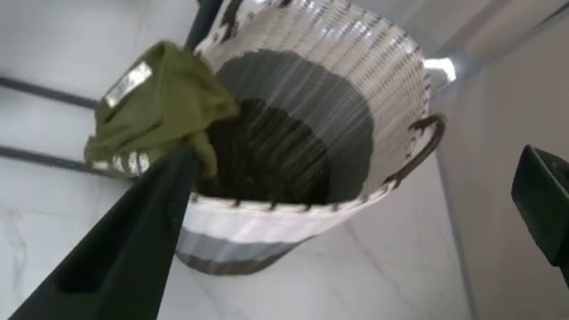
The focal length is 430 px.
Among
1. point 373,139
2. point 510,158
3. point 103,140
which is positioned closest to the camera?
point 103,140

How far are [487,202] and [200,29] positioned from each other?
3.137ft

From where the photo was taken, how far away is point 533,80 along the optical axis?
1168 mm

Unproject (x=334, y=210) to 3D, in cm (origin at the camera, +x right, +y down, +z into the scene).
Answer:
(6.1, 6.1, 51.7)

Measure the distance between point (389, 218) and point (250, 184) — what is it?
409mm

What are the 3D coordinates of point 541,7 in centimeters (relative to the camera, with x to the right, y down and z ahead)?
(79.9, -47.7, 126.9)

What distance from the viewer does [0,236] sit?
768 mm

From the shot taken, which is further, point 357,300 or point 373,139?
point 357,300

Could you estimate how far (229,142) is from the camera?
1.007m

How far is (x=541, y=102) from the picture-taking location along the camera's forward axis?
1.124 meters

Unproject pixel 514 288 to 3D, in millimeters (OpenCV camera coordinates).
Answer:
(600, 337, 1060)

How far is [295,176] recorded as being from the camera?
1019 mm

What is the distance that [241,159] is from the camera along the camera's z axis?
40.36 inches

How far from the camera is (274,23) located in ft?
2.315

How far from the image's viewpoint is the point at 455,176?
1298mm

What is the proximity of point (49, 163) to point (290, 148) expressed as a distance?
0.486 metres

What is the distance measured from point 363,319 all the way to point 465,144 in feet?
2.134

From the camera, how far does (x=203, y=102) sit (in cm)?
48.5

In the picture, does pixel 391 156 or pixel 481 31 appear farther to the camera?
pixel 481 31

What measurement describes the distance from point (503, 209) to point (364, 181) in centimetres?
62.9

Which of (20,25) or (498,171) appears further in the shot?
(498,171)

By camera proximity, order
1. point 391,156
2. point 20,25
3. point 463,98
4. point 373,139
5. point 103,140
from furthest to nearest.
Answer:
point 463,98, point 20,25, point 373,139, point 391,156, point 103,140

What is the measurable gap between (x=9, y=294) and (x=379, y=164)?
64.7 cm
